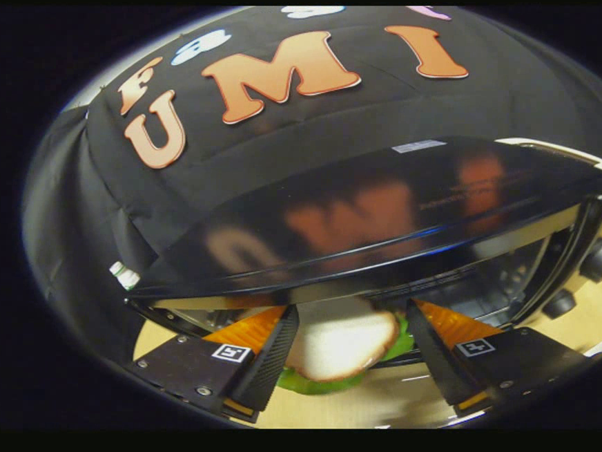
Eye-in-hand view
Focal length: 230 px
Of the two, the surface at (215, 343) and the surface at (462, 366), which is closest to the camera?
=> Looks like the surface at (462, 366).
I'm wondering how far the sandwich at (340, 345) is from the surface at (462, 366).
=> Looks like 9.4 cm.
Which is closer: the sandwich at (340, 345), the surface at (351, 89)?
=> The sandwich at (340, 345) is closer to the camera.
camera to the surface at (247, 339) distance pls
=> 9.9 cm.
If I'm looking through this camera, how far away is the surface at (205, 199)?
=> 72.7 cm.
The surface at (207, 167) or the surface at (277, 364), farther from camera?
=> The surface at (207, 167) is the more distant one.
